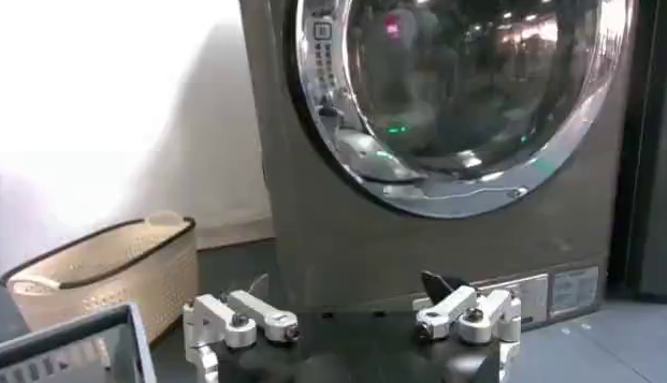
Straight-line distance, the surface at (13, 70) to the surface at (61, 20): 231 mm.
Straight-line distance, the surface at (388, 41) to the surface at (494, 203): 309 mm.
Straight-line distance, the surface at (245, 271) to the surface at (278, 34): 838 mm.
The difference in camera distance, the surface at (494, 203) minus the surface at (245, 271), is -582 mm.
